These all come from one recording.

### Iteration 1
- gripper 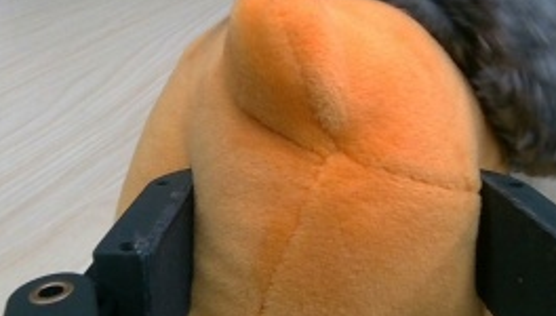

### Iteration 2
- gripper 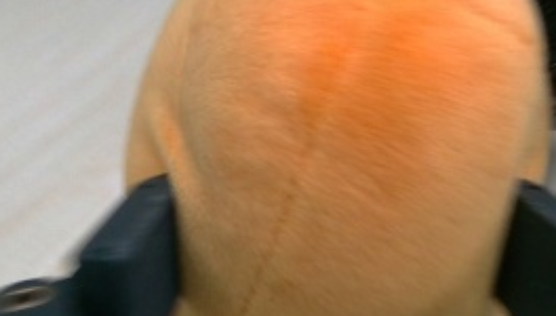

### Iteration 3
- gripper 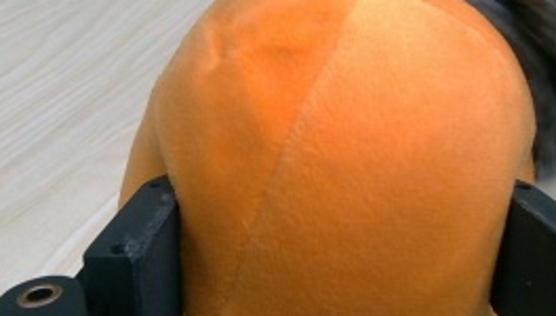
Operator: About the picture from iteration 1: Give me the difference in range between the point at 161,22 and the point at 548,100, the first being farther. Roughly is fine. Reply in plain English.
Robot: Just about 0.34m.
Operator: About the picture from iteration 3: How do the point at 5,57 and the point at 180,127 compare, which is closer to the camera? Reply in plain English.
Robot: The point at 180,127 sits closer.
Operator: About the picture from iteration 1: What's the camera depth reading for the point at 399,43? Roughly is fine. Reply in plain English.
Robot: Roughly 0.08m.
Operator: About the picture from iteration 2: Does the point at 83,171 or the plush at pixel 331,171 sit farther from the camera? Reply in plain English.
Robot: The point at 83,171, it's more distant.
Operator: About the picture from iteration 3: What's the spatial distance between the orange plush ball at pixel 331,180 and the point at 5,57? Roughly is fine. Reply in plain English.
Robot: Roughly 0.30m.
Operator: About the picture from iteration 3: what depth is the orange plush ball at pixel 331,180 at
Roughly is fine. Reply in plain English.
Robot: Somewhere near 0.07m.
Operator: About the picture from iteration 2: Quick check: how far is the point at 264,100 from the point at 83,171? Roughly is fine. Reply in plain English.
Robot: Looks like 0.18m.
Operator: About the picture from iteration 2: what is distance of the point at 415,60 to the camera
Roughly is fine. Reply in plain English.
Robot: Maybe 0.07m.
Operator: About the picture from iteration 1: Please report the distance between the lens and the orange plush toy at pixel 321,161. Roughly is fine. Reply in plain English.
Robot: The orange plush toy at pixel 321,161 sits about 0.07m away.
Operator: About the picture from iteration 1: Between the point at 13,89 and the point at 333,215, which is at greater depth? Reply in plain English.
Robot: The point at 13,89 is more distant.
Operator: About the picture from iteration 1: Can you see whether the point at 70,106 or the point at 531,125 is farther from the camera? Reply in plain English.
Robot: The point at 70,106 is further away.
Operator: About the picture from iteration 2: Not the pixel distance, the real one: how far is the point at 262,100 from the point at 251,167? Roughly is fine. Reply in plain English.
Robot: I'd say 0.01m.
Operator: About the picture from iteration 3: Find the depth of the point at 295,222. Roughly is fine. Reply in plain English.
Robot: The depth is 0.07m.
